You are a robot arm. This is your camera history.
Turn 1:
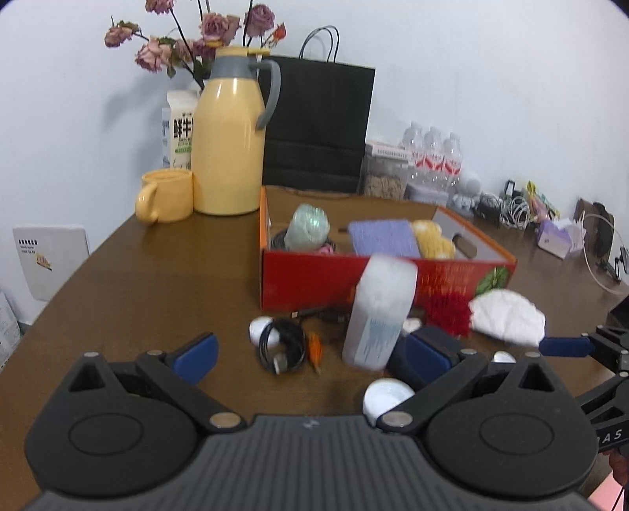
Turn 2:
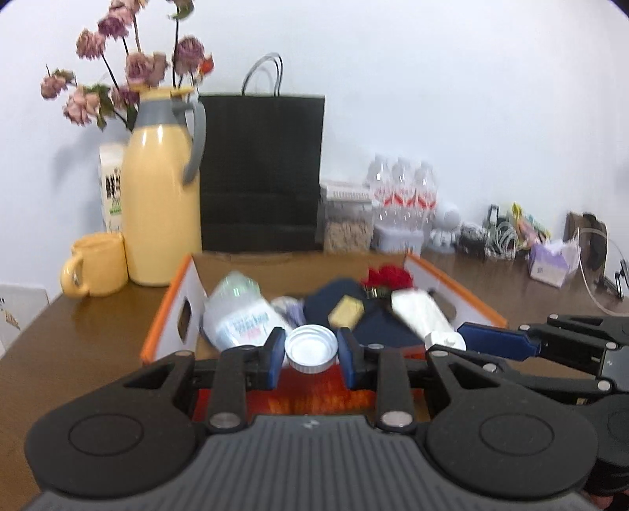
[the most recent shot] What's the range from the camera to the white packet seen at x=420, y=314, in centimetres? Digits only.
27.4
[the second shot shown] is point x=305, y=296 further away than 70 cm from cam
No.
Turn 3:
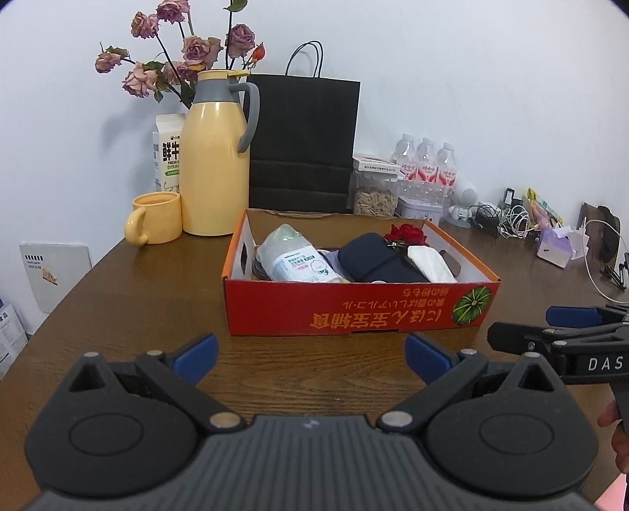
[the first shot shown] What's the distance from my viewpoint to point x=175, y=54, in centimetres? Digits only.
43.6
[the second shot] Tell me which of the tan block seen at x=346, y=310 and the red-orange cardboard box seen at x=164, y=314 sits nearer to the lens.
red-orange cardboard box
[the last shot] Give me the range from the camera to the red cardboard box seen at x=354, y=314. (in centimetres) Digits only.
30.2
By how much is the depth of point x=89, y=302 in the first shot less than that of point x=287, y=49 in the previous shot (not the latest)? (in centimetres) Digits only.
27.4
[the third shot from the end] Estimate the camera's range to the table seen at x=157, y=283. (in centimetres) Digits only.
31.7
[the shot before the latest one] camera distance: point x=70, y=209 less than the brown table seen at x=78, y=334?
No.
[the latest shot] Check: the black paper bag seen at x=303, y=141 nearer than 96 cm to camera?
Yes.
